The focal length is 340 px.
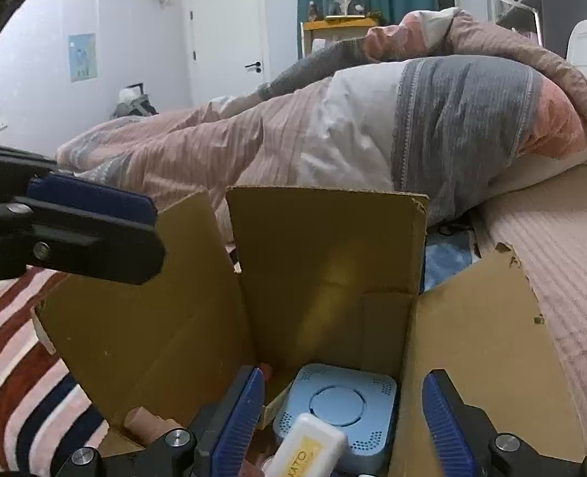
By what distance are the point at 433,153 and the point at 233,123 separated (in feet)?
1.055

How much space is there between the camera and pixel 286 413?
8.53 inches

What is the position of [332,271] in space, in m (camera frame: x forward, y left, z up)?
(0.224, -0.026, -0.022)

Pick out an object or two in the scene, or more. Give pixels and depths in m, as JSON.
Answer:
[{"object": "open cardboard box", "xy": [329, 254], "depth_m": 0.219}, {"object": "yellow label", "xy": [304, 464], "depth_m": 0.167}]

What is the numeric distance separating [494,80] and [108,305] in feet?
1.625

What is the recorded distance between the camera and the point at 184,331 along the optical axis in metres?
0.203

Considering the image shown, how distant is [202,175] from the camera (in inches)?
22.33

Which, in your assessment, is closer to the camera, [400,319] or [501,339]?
[501,339]

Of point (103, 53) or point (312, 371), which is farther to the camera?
point (103, 53)

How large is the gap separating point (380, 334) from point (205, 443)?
0.594 feet

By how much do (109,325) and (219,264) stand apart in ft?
0.345

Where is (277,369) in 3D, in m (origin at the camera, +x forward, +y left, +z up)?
(0.281, 0.016, -0.114)

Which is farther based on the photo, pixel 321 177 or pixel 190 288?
pixel 321 177

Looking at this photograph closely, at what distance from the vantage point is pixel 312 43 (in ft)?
8.488

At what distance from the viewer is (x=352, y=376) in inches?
9.64

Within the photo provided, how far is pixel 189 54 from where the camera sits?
3.183 metres

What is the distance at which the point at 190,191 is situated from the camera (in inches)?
22.66

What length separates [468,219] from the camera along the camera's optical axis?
521 millimetres
